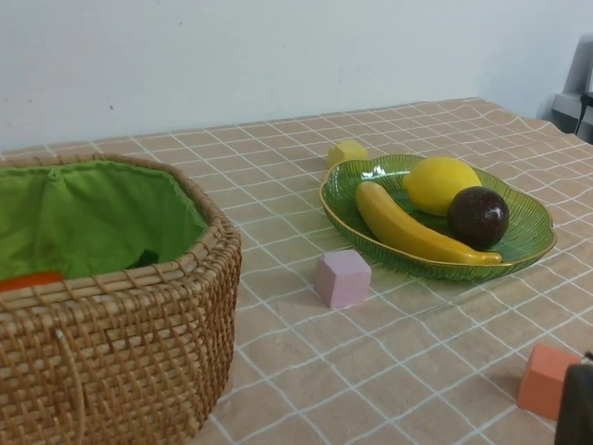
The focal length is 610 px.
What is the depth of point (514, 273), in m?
0.635
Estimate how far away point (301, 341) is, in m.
0.484
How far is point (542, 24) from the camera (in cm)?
126.1
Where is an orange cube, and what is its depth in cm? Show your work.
Position in the image: (542, 380)
Endpoints: (534, 413), (559, 349)
Apparent size = √((559 - 534)² + (413 - 349)²) = 69 px
Real size ≈ 5.1 cm
Depth = focal length × real size / apparent size = 610 × 5.1 / 69 = 45.1 cm
